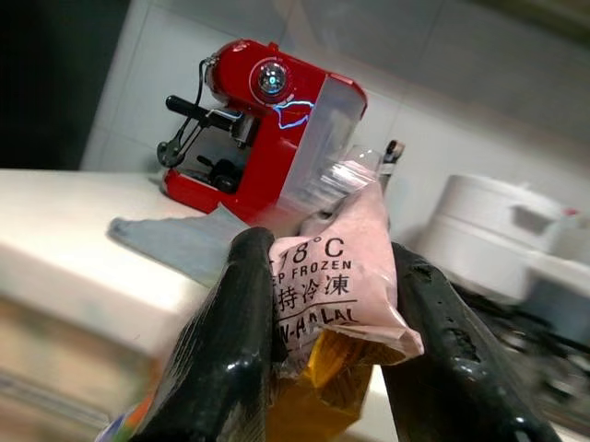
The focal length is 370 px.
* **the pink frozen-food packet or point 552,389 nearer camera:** The pink frozen-food packet.
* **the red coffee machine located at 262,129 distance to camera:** 558 mm.
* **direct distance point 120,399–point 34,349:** 68 mm.
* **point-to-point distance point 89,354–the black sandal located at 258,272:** Not in the image.
